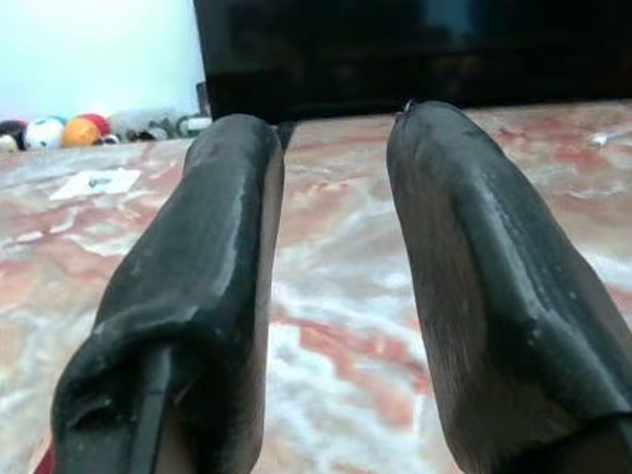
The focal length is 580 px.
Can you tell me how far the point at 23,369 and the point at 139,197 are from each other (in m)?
0.326

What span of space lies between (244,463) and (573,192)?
563mm

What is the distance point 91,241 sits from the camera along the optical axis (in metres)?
0.568

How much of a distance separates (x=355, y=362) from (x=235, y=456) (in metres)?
0.285

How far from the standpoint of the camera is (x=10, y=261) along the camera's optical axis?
53.8cm

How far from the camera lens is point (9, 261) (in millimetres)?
538

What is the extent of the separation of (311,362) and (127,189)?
1.470ft

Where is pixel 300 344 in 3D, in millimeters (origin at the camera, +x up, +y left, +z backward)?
(-69, 10, -380)

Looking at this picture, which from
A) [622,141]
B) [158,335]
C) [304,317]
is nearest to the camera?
[158,335]

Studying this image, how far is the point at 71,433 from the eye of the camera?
7.1cm

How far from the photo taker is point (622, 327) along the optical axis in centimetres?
7.7

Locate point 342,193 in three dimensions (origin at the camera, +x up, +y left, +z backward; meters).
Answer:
(0.047, -0.029, -0.622)

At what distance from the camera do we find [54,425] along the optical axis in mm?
75

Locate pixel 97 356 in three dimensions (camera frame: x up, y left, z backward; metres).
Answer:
(-0.015, 0.027, -0.072)

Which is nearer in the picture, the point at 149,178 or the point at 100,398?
the point at 100,398

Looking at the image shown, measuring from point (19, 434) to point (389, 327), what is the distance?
0.229 meters

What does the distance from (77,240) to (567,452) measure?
1.857 ft

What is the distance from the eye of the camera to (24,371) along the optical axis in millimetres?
385

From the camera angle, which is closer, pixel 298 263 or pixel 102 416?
pixel 102 416

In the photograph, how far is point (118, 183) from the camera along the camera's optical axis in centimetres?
74.8

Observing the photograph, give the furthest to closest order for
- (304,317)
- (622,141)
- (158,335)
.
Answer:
1. (622,141)
2. (304,317)
3. (158,335)

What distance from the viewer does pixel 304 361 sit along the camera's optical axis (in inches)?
14.34
